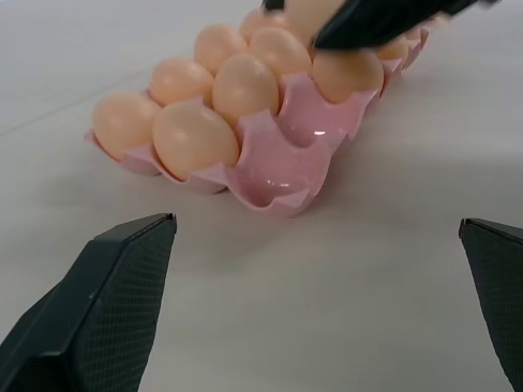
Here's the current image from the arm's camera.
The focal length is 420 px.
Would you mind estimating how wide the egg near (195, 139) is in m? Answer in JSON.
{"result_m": 0.038}
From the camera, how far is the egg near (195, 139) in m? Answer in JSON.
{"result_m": 0.192}
